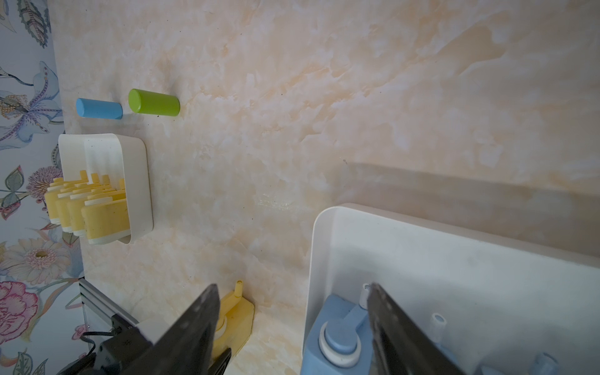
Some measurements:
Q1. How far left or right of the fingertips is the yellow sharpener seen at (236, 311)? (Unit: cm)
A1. Left: 7.7 centimeters.

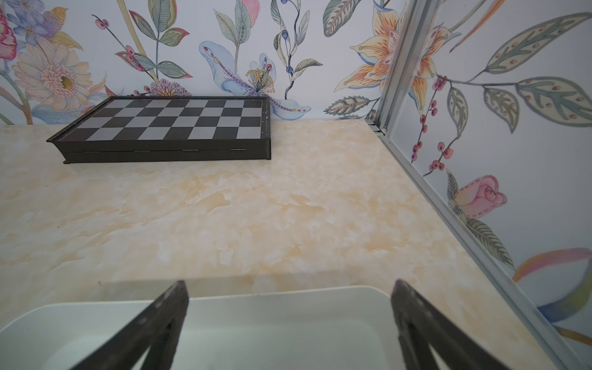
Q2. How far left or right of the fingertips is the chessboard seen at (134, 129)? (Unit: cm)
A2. Left: 24.6 centimeters.

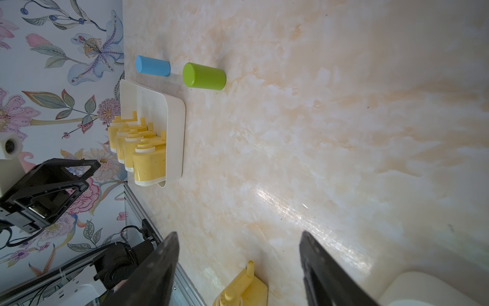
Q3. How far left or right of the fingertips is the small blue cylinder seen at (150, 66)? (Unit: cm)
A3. Left: 17.4 centimeters.

